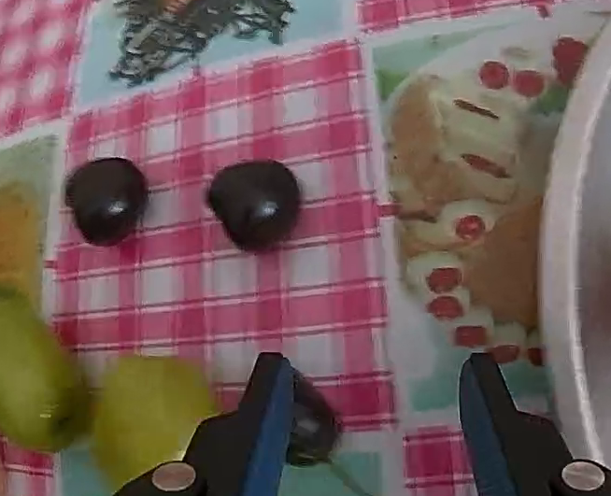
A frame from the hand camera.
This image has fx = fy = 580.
From the camera, how far is the spot at (382, 434)?
[1] 11 inches
[2] 20 inches
[3] 6 inches
[3] 6 inches
Checking: how far is the spot at (281, 125) from my camera right now?
[1] 13 inches
[2] 7 inches
[2] 7 inches
Given the spot at (139, 249) and the spot at (436, 439), return the one farther from the camera.
[1] the spot at (139, 249)
[2] the spot at (436, 439)
[1] the spot at (139, 249)
Can you tell how far the spot at (123, 163) is from the camera?
[1] 10 inches
[2] 7 inches
[2] 7 inches
What is the depth value of the spot at (147, 43)?
[1] 8 inches
[2] 4 inches
[1] 8 inches
How far away from the viewer does the spot at (470, 117) sit?
[1] 6 inches
[2] 3 inches
[1] 6 inches
